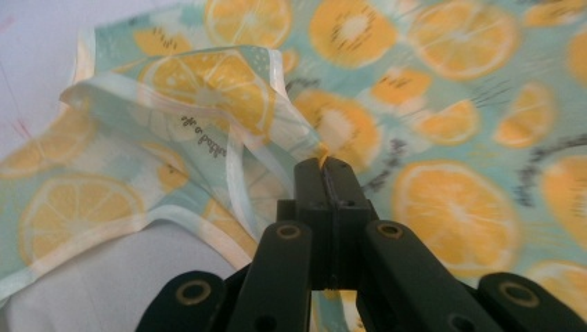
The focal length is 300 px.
The z-distance from the camera to the spot at (x=56, y=235) is 131 millimetres.
The extra depth of the spot at (x=270, y=18) over the spot at (x=489, y=220) is 37 millimetres.
The spot at (x=159, y=238) sits 127 millimetres from the camera.
The depth of the spot at (x=389, y=249) is 66 millimetres.
The range from the camera to the spot at (x=388, y=256) is 63 millimetres.
The spot at (x=194, y=245) appears at a camera distance of 122 millimetres.
